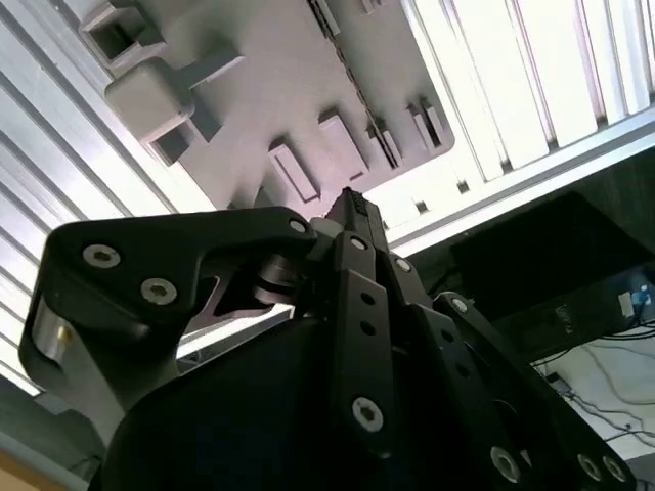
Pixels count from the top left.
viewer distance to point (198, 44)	0.293m.
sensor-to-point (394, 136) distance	0.326m.
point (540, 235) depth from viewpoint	1.166m.
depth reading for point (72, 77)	0.311m.
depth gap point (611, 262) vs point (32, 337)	0.893m.
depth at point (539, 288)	1.051m.
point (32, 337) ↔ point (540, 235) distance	1.281m.
